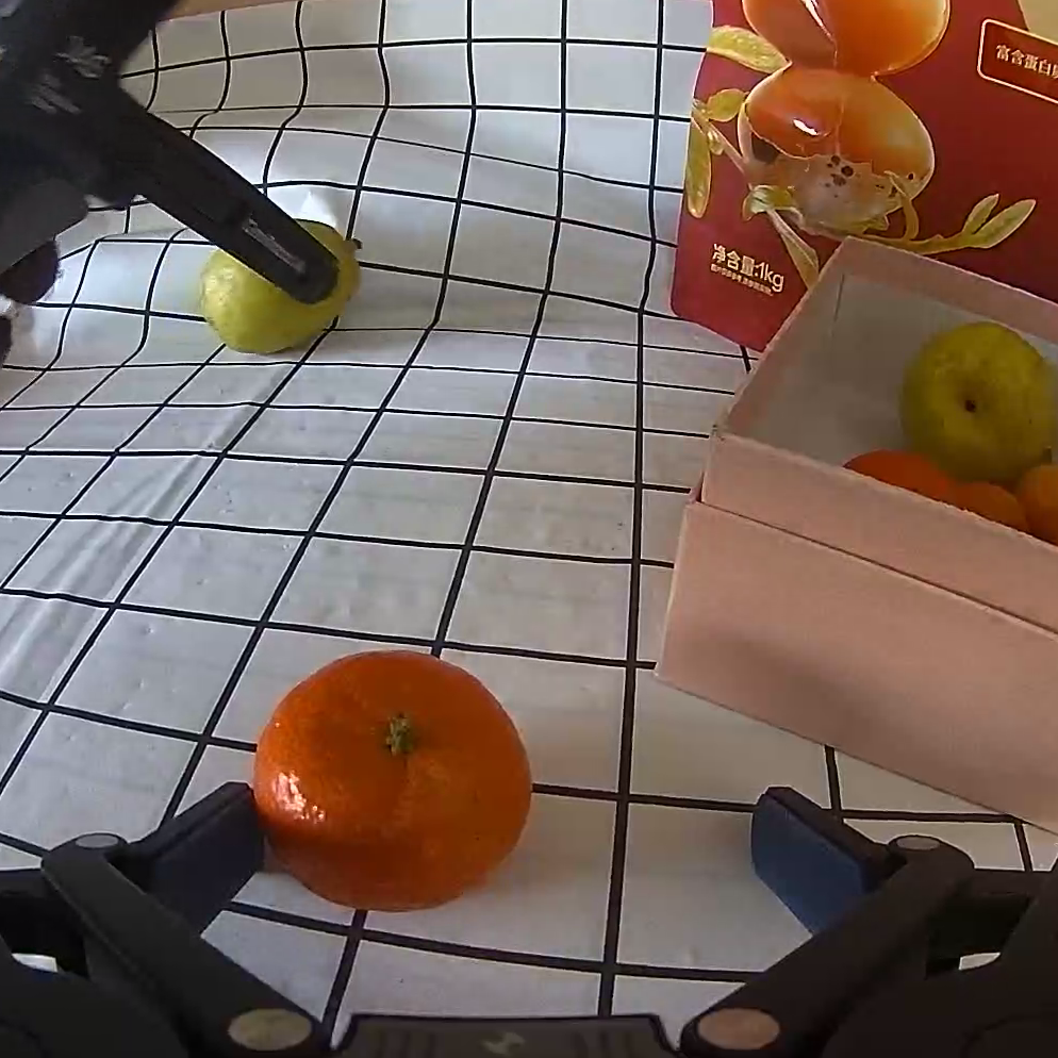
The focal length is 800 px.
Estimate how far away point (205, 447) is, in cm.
27.0
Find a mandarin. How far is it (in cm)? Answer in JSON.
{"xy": [392, 777], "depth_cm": 11.1}
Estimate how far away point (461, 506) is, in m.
0.239
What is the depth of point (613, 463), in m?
0.258
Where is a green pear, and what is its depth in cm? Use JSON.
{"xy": [977, 408], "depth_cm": 22.1}
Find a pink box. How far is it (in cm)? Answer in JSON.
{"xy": [936, 643], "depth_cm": 14.0}
